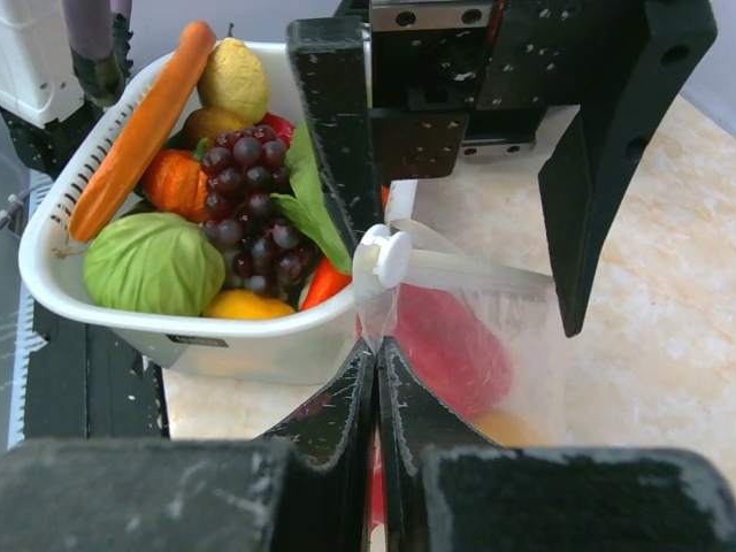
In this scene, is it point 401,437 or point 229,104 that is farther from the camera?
point 229,104

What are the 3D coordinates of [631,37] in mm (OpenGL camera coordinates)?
(78, 70, -142)

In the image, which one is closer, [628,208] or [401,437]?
[401,437]

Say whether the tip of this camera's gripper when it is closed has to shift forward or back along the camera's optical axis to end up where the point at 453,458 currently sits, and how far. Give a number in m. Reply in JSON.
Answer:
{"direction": "back", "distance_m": 0.116}

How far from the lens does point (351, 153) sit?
161 mm

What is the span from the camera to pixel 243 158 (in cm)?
38.2

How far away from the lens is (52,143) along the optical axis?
19.66 inches

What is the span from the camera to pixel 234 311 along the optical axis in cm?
41.1

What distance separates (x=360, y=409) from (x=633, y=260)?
0.487 meters

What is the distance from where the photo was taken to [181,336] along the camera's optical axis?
36.7cm

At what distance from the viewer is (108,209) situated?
39.0 centimetres

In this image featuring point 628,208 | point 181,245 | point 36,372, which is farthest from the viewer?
point 628,208

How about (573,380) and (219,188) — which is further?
(573,380)

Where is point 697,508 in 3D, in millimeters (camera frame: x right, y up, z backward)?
(21, -15, -30)

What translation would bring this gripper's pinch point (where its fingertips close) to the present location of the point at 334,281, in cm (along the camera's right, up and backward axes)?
(-3.0, 1.7, -26.0)

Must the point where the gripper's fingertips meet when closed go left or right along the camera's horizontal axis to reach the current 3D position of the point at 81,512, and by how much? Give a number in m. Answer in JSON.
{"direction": "left", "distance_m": 0.021}

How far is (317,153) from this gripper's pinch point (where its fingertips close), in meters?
0.065

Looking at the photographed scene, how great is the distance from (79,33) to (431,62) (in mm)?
352

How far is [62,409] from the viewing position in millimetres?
450

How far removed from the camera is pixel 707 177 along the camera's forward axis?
553mm

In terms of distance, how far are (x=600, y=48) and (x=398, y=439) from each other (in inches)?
5.55

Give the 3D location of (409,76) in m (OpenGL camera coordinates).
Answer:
(0.015, 0.070, -0.175)

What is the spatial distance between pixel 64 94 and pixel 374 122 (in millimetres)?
420

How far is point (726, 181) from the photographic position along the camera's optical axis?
1.797ft

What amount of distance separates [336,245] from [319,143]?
0.152 metres

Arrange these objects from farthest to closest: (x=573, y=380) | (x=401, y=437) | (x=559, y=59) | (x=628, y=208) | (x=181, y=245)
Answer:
(x=628, y=208), (x=573, y=380), (x=181, y=245), (x=559, y=59), (x=401, y=437)

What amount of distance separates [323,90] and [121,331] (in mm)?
322
